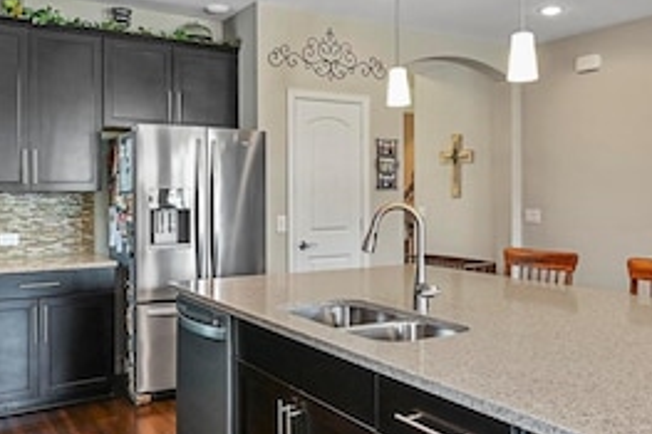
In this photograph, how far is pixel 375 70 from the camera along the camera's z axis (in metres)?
5.30

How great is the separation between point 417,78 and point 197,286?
4.44 m

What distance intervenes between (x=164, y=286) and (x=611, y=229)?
11.5 ft

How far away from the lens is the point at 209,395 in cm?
266

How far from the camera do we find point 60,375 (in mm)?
4078

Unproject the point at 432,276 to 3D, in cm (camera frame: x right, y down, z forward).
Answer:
(50, 28, 315)

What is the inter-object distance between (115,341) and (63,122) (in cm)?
143

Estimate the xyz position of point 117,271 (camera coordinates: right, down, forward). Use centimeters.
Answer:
(-132, 34, 428)

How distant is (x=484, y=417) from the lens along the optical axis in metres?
1.37

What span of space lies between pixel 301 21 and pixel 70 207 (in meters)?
2.11

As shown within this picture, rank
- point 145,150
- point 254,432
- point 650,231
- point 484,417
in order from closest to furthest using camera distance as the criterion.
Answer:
point 484,417 → point 254,432 → point 145,150 → point 650,231

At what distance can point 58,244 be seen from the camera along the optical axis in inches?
183

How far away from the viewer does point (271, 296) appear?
2.63m

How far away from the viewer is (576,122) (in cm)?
565

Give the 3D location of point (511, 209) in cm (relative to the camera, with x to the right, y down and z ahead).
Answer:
(173, -7, 620)

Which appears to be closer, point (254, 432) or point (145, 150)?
point (254, 432)

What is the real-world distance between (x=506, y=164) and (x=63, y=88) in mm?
3932

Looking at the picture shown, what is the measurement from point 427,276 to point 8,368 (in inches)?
98.7

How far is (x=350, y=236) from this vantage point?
17.1 feet

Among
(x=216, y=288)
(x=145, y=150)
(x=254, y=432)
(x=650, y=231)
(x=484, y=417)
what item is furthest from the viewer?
(x=650, y=231)

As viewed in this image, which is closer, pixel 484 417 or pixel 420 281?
pixel 484 417

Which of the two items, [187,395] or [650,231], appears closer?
[187,395]

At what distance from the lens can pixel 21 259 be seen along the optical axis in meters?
4.40
